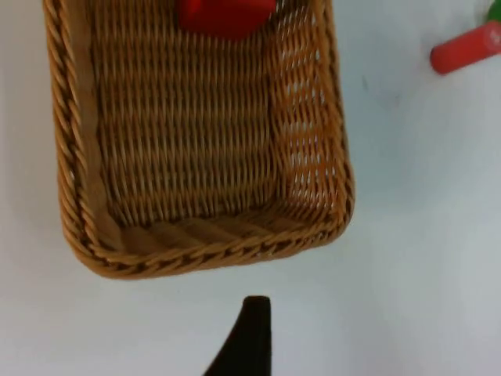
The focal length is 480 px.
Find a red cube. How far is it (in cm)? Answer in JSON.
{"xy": [232, 19], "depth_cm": 34.5}
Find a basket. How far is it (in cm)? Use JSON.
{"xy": [202, 146], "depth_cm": 36.1}
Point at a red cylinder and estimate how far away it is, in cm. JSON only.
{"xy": [477, 45], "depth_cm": 42.7}
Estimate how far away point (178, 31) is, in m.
0.364
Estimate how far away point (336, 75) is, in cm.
35.3
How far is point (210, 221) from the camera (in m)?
0.352
